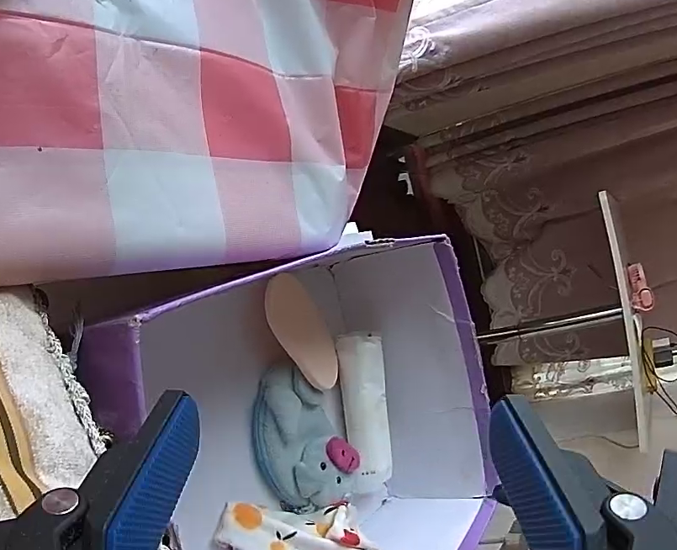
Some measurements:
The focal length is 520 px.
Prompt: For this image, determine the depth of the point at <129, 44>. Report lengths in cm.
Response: 19.0 centimetres

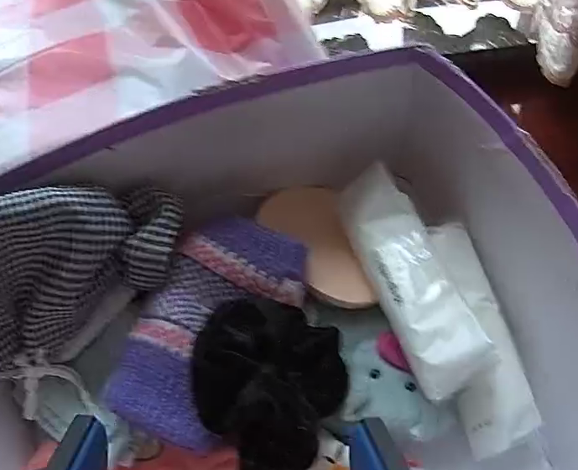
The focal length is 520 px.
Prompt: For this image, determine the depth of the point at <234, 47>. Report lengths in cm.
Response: 29.5 centimetres

